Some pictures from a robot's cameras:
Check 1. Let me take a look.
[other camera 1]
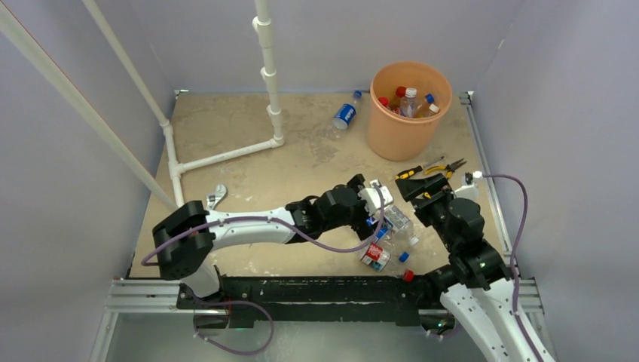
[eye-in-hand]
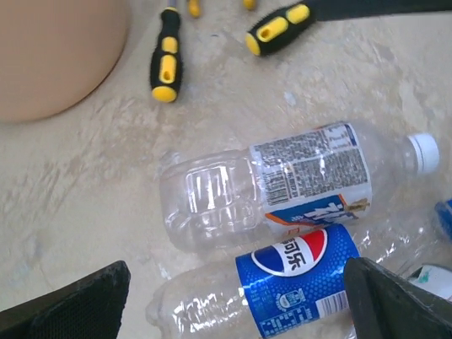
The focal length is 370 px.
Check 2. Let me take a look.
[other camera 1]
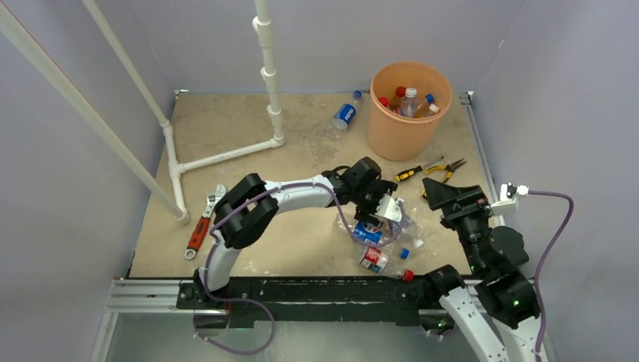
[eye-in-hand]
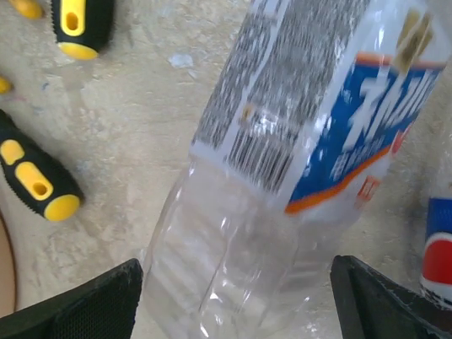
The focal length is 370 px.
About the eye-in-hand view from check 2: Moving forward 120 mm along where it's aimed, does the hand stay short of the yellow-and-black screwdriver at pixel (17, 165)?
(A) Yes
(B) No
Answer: B
